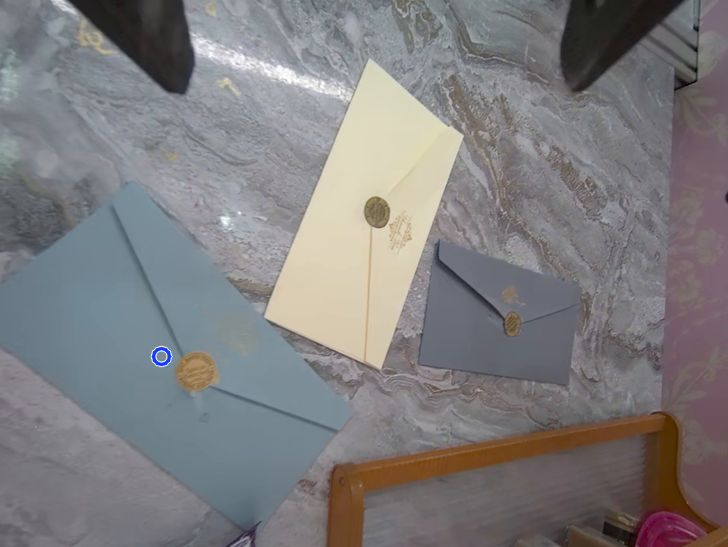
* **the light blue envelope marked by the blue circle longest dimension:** 21.9 cm
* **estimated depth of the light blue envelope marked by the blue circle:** 26.3 cm
